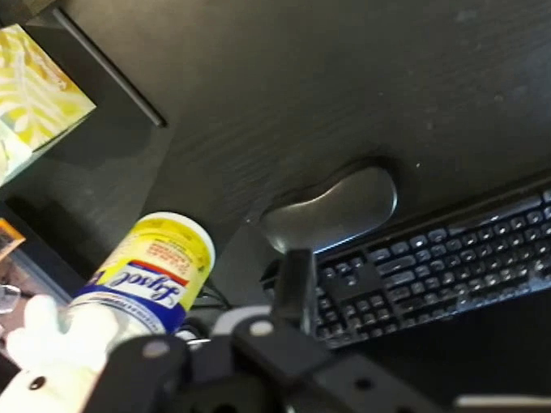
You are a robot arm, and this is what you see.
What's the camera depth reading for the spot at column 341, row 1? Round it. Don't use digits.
Fifty-nine centimetres.
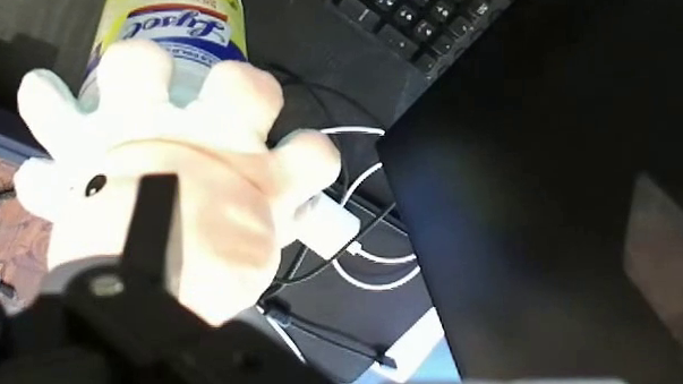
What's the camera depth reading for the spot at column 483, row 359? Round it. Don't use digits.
Forty-four centimetres.
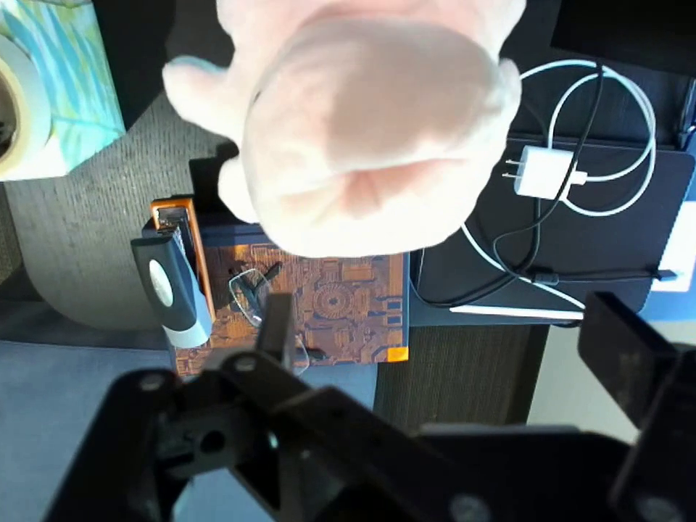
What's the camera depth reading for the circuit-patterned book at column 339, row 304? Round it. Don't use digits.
Fifty-one centimetres.
